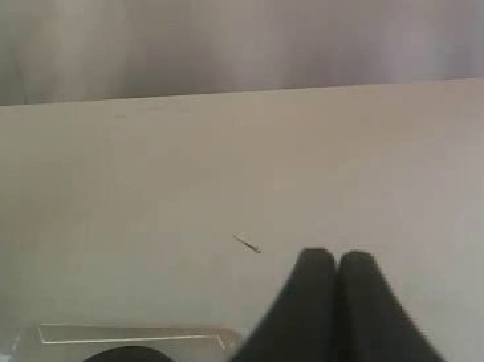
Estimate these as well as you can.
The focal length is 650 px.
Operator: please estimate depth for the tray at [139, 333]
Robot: 504 mm
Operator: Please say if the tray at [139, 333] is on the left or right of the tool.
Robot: left
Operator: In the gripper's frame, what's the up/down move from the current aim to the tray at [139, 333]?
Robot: down 259 mm
